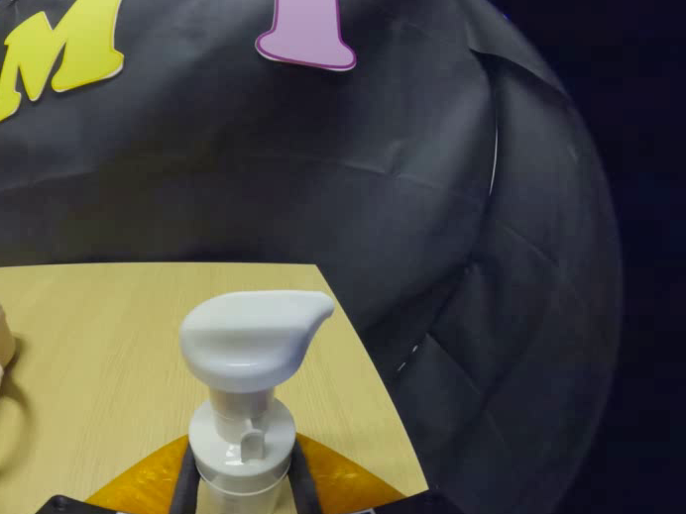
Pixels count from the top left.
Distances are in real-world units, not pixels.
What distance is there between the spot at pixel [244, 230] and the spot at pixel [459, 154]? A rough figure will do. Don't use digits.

forty-six centimetres

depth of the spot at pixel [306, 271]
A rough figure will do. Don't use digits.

fifty-six centimetres

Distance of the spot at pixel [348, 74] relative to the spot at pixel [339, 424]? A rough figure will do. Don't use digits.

fifty-six centimetres

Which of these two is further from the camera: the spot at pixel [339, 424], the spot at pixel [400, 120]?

the spot at pixel [400, 120]

